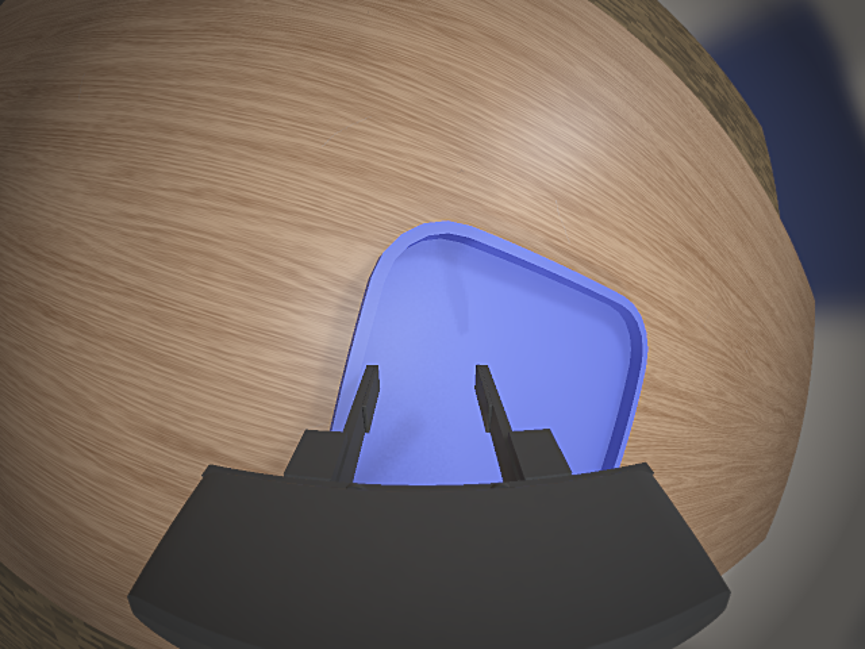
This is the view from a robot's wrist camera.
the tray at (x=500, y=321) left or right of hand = right
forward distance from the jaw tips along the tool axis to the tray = 0.037 m
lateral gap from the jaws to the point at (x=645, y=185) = 0.188 m right
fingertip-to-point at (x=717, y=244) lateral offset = 0.326 m right
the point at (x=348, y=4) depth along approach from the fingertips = 0.083 m
